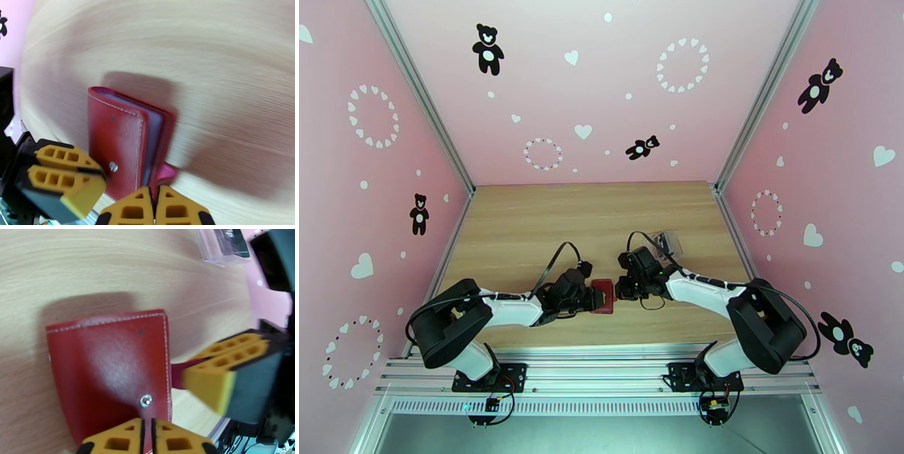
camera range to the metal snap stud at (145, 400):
9.6 cm
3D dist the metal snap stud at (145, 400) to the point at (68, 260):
10.0 cm
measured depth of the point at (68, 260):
8.6 cm
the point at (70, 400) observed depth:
7.1 cm
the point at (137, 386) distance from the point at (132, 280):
7.8 cm
